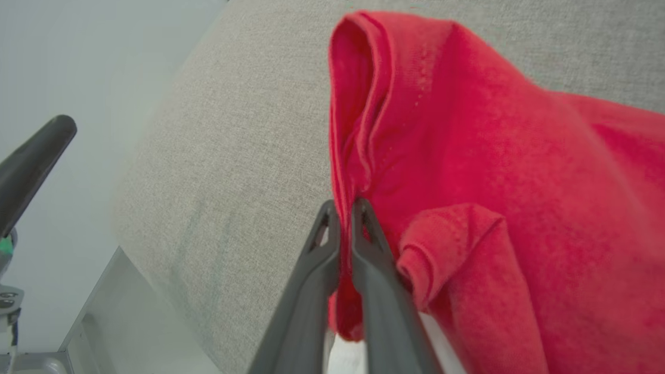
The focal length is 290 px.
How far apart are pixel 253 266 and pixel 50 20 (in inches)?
34.90

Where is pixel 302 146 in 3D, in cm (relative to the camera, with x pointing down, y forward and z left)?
(-3.1, 22.8, 2.3)

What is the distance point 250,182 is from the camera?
0.811 ft

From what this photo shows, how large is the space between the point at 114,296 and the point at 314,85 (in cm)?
117.8

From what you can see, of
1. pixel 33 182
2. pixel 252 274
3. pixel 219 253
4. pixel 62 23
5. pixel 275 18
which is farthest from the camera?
pixel 62 23

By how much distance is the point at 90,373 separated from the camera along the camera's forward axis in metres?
0.987

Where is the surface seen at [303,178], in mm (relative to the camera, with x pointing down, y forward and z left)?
(-7, 217, 21)

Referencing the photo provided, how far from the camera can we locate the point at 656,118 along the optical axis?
0.118m

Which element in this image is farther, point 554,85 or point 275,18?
point 275,18

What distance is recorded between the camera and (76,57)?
73.2cm

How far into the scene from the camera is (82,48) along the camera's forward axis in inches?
28.83

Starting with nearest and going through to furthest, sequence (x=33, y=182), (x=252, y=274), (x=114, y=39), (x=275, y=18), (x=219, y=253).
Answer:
1. (x=33, y=182)
2. (x=252, y=274)
3. (x=219, y=253)
4. (x=275, y=18)
5. (x=114, y=39)

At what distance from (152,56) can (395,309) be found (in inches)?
40.78

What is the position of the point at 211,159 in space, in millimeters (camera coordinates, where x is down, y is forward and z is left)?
(-27, 289, 119)

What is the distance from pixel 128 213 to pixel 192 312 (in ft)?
0.587

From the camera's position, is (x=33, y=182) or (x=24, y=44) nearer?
(x=33, y=182)

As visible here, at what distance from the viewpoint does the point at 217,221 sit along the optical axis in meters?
0.255

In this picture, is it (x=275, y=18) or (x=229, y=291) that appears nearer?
(x=229, y=291)

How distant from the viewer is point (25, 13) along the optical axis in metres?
0.601

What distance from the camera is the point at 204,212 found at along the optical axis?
0.269 m

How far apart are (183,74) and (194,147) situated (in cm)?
17.6

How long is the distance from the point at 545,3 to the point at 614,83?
0.074m

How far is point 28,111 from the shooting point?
66.3 centimetres
